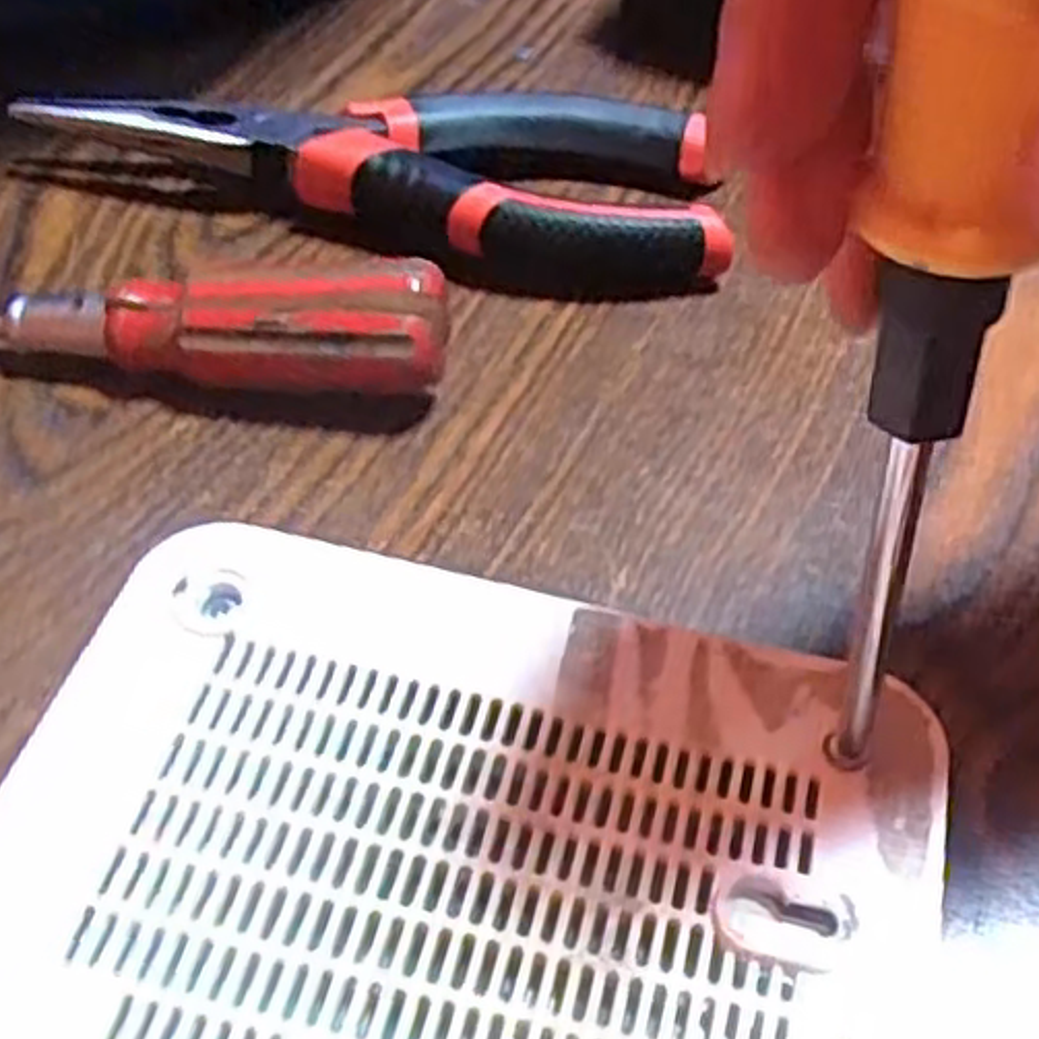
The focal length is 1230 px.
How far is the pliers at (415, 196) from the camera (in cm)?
28.5
